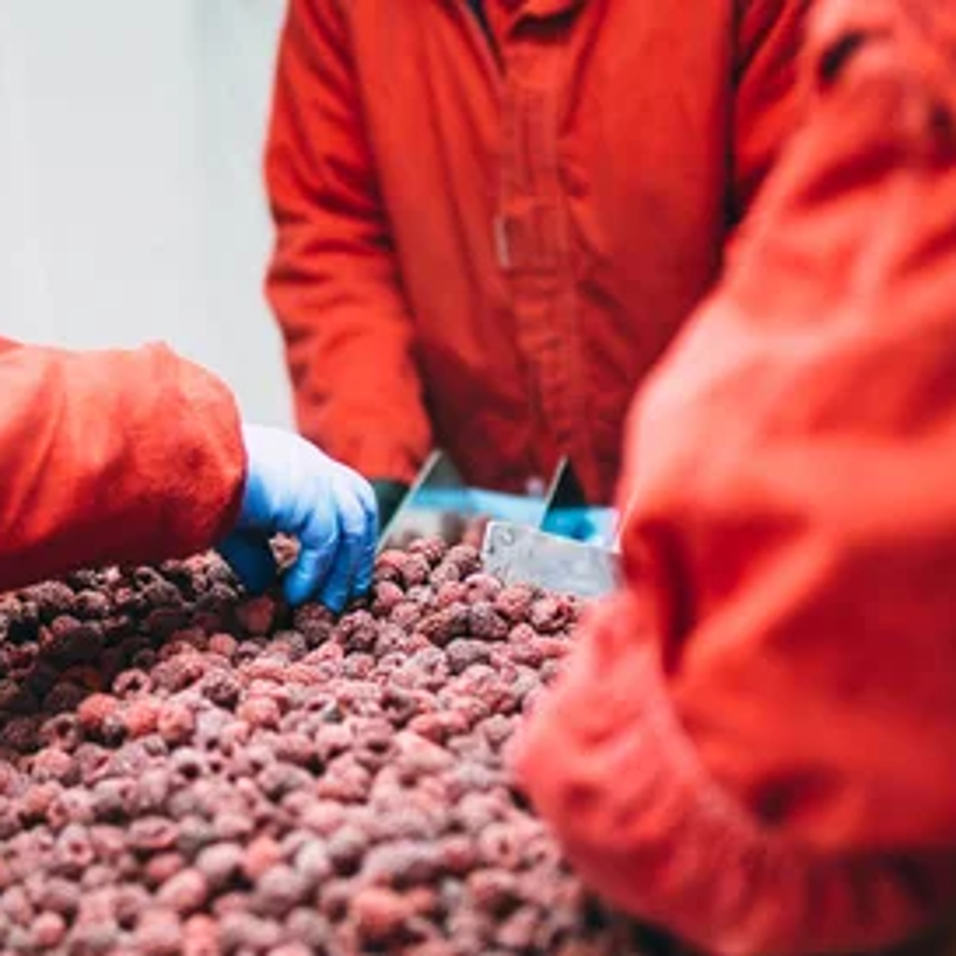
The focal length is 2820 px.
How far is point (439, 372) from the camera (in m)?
2.155
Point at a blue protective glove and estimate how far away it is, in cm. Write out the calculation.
Location: (302, 516)
Endpoints: (253, 425), (344, 604)
Size in pixels = √((344 - 253)² + (604 - 425)²) = 201 px
True size ≈ 12.0 cm
Depth = focal length · true size / size in pixels = 2820 · 12.0 / 201 = 168.4 cm
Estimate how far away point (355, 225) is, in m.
2.184
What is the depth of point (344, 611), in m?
1.705
